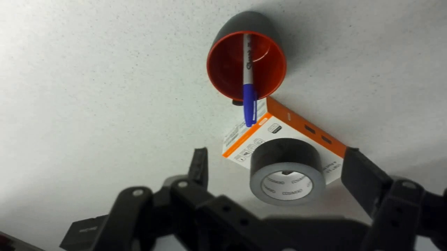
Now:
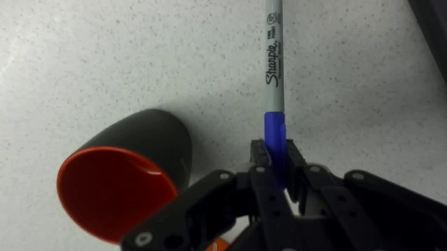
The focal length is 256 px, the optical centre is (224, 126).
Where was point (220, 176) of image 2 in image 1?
on the gripper
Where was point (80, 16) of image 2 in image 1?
out of view
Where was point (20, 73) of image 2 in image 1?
out of view
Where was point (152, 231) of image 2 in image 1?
on the gripper
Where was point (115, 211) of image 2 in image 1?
[232, 85]
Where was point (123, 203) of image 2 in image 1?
[234, 81]
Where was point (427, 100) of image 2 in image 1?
out of view
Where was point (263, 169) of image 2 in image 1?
on the gripper
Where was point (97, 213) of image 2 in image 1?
[224, 85]
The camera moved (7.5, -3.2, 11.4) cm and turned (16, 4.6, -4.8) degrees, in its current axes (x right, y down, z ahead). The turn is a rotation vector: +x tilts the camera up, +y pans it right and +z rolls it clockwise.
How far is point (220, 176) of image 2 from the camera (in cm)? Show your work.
Match in image 1: it moves with the camera, so can't triangulate
Depth ≈ 11.9 cm
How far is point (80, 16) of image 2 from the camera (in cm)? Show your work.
Match in image 1: out of view, so can't triangulate
Depth ≈ 21.1 cm
